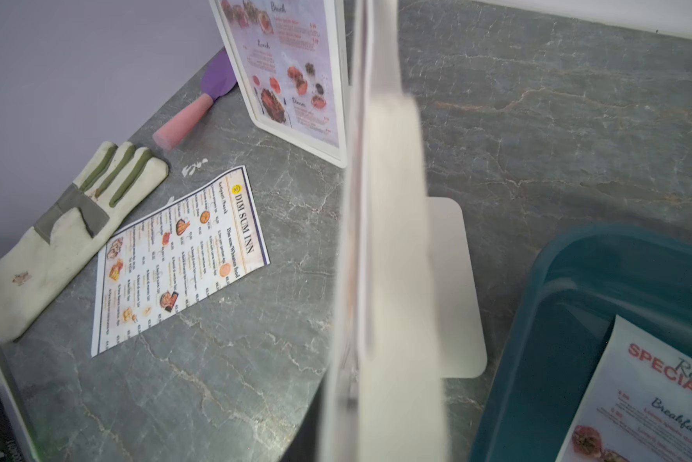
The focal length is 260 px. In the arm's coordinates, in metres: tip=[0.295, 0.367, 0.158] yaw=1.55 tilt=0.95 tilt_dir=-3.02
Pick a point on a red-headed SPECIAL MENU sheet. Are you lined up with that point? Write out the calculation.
Red-headed SPECIAL MENU sheet: pixel (277, 23)
Where the gripper would land if lowered straight down: (395, 368)
Error right in the picture ≈ -0.078 m
Error up in the picture ≈ 0.249 m
Picture right, in the arm's axes = (cos(yaw), sin(yaw)) = (cos(1.55), sin(1.55)) = (0.021, 1.000)
Picture up, in the arm's axes = (-sin(yaw), cos(yaw)) = (-1.000, 0.021)
Move = error right × picture right + error up × picture up = -0.078 × (0.021, 1.000) + 0.249 × (-1.000, 0.021) = (-0.251, -0.073) m
Goal = tip + move = (0.295, 0.367) + (-0.251, -0.073) = (0.044, 0.294) m
Length of the move = √((-0.251)² + (-0.073)²) = 0.261 m
Lined up (within 0.02 m)? 0.261 ≥ 0.02, so no
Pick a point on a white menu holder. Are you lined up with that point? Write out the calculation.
White menu holder: pixel (459, 319)
Where the gripper would land if lowered straight down: (395, 368)
Error right in the picture ≈ 0.055 m
Error up in the picture ≈ 0.035 m
Picture right, in the arm's axes = (cos(yaw), sin(yaw)) = (cos(1.55), sin(1.55)) = (0.021, 1.000)
Picture up, in the arm's axes = (-sin(yaw), cos(yaw)) = (-1.000, 0.021)
Move = error right × picture right + error up × picture up = 0.055 × (0.021, 1.000) + 0.035 × (-1.000, 0.021) = (-0.034, 0.056) m
Goal = tip + move = (0.295, 0.367) + (-0.034, 0.056) = (0.261, 0.423) m
Length of the move = √((-0.034)² + 0.056²) = 0.066 m
Lined up (within 0.02 m)? 0.066 ≥ 0.02, so no
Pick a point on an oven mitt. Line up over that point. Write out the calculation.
Oven mitt: pixel (123, 172)
Where the gripper would land if lowered straight down: (395, 368)
Error right in the picture ≈ -0.360 m
Error up in the picture ≈ 0.220 m
Picture right, in the arm's axes = (cos(yaw), sin(yaw)) = (cos(1.55), sin(1.55)) = (0.021, 1.000)
Picture up, in the arm's axes = (-sin(yaw), cos(yaw)) = (-1.000, 0.021)
Move = error right × picture right + error up × picture up = -0.360 × (0.021, 1.000) + 0.220 × (-1.000, 0.021) = (-0.228, -0.355) m
Goal = tip + move = (0.295, 0.367) + (-0.228, -0.355) = (0.067, 0.012) m
Length of the move = √((-0.228)² + (-0.355)²) = 0.422 m
Lined up before the move (within 0.02 m)? 0.422 ≥ 0.02, so no
